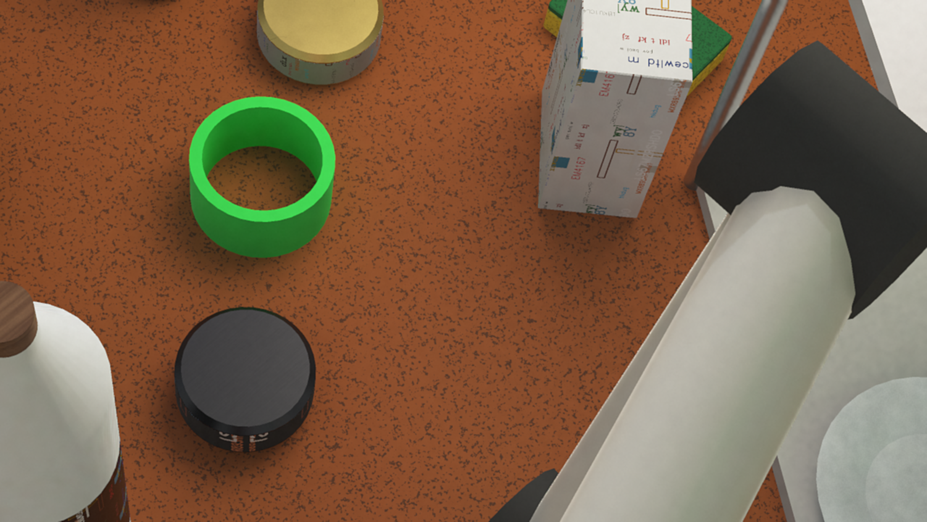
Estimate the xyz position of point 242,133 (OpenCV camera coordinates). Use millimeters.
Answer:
(-144, -83, 1193)

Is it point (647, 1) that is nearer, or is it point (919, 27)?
point (919, 27)

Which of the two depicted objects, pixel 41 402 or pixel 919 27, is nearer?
pixel 41 402

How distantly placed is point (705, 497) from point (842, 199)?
11.7cm

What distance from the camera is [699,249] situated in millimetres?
1214

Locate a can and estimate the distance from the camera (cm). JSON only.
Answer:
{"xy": [245, 379], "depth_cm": 109.5}

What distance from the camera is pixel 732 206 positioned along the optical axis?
666 mm

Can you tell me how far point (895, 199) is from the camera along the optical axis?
2.066ft

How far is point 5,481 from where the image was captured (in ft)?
2.812

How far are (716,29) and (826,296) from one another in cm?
66.0

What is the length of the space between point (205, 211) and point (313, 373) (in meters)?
0.131

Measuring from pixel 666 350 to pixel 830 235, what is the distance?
0.228 ft

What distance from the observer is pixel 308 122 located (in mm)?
1168

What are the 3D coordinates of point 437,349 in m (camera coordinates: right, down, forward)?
(-0.017, 0.056, 1.158)

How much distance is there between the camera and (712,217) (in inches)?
47.62

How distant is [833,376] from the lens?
116.5 cm

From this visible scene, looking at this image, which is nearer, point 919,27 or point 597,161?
point 919,27

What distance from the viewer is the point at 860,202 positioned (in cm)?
63.2
